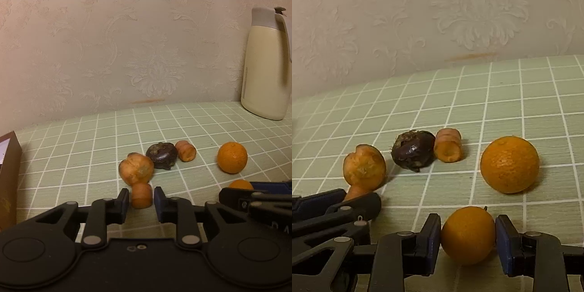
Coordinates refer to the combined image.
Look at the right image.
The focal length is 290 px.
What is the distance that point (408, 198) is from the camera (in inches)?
8.52

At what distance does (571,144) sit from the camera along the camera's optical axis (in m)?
0.212

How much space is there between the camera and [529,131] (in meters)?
0.238

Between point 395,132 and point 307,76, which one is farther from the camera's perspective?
point 307,76

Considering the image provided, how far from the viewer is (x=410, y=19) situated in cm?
38.4

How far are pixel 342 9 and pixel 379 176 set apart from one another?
304 millimetres

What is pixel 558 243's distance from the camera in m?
0.084

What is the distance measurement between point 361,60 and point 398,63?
0.065 m

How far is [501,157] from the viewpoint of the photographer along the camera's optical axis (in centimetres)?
17.9

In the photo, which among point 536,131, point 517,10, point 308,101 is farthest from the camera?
point 308,101

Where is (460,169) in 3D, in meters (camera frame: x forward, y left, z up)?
(0.226, -0.018, -0.018)

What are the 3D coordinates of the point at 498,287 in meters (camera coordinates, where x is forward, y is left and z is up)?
(0.141, -0.031, -0.077)

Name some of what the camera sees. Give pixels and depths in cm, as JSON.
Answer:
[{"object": "small orange", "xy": [467, 233], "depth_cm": 12.6}]

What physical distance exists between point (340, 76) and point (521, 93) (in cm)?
32.0

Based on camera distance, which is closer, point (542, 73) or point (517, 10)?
point (542, 73)

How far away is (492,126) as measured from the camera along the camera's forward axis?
26.0cm

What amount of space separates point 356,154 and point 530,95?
0.181 metres

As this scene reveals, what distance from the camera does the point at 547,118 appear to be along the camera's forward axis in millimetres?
247
